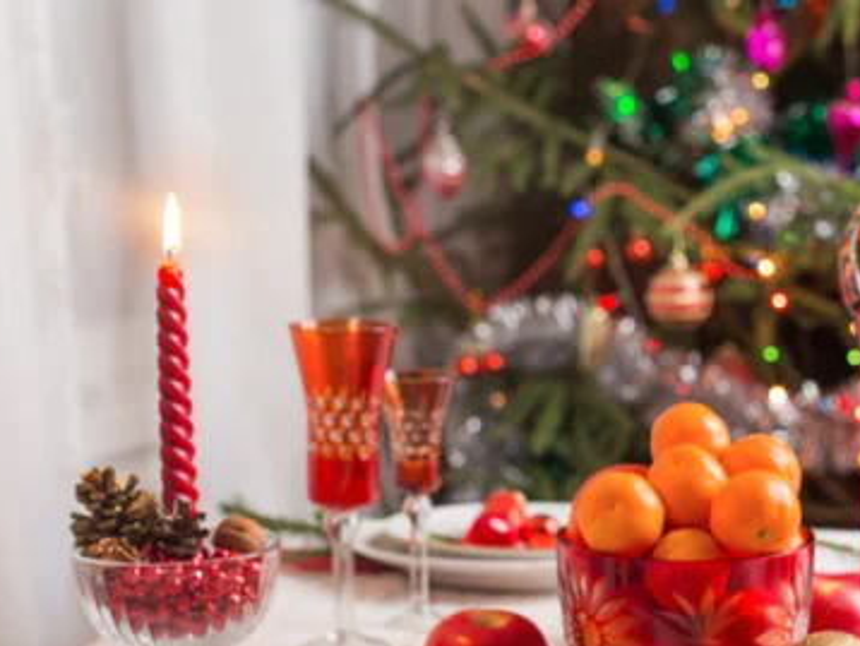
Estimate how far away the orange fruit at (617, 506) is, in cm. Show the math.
Opposite edges: (571, 511), (665, 511)
Physical span ~ 6.3 cm
Span in pixels = 665 - 571 = 94 px
Focal length ~ 1710 px
Distance from the camera = focal length * physical span / span in pixels = 1710 * 6.3 / 94 = 114.6 cm
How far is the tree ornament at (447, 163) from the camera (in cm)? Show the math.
Opposite edges: (443, 118), (445, 198)
Physical span ~ 12.6 cm
Span in pixels = sqrt((445 - 443)**2 + (198 - 118)**2) = 80 px
Distance from the camera = focal length * physical span / span in pixels = 1710 * 12.6 / 80 = 269.3 cm
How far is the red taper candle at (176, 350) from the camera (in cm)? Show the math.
Opposite edges: (166, 196), (184, 502)
Physical span ~ 20.6 cm
Span in pixels = sqrt((184 - 166)**2 + (502 - 196)**2) = 307 px
Distance from the camera = focal length * physical span / span in pixels = 1710 * 20.6 / 307 = 114.7 cm
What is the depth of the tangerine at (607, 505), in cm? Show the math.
Opposite edges: (570, 511), (658, 511)
Physical span ~ 6.2 cm
Span in pixels = 658 - 570 = 88 px
Distance from the camera = focal length * physical span / span in pixels = 1710 * 6.2 / 88 = 120.5 cm
